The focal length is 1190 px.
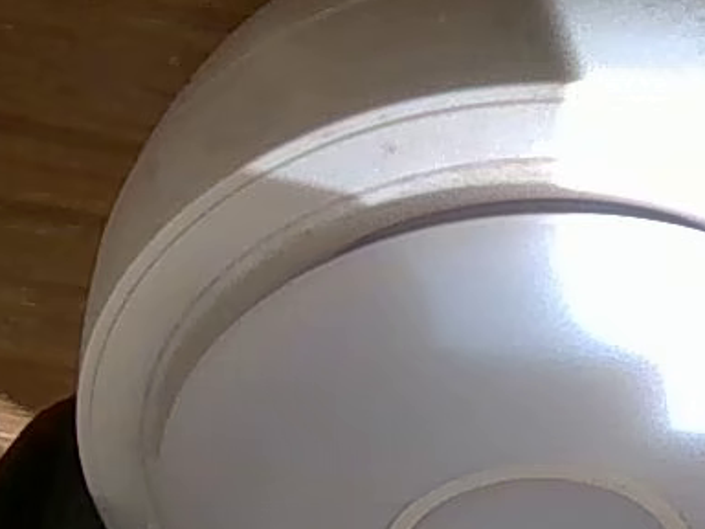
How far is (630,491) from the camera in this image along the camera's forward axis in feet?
0.28

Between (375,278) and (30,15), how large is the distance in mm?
82

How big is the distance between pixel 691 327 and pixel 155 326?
3.7 cm

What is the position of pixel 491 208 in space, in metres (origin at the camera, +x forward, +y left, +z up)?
(0.075, -0.009, 0.003)

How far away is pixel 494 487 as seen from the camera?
0.09 metres

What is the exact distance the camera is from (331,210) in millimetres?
78

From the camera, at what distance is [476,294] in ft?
0.25

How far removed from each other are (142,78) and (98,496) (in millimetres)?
66

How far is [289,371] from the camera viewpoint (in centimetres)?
8.2

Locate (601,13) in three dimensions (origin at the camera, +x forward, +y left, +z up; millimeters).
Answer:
(79, -16, 16)

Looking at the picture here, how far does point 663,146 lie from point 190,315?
3.4 cm

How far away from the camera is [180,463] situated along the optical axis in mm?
89

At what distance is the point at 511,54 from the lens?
77 millimetres

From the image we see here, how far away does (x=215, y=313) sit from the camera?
8.3 centimetres

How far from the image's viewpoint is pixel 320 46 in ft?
0.27

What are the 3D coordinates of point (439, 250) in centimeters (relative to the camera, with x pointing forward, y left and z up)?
(7.6, -0.6, 0.1)
